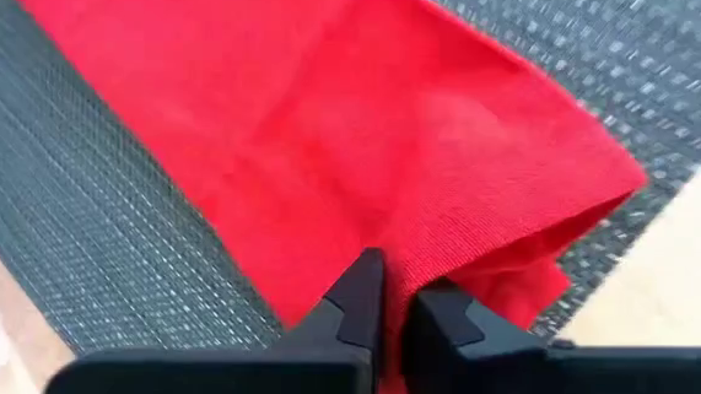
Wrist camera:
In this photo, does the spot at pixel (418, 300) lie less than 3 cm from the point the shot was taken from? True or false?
false
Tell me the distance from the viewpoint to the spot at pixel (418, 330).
Around 7.4 cm.
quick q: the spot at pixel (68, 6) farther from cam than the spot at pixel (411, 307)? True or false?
true
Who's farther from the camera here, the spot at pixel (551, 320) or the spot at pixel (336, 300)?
It would be the spot at pixel (551, 320).
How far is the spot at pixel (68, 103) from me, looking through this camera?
About 22.3 cm from the camera.
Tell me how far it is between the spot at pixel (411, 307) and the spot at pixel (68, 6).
Best guess: 25.0 cm.
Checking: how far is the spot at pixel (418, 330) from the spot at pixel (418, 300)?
I get 0.6 cm.
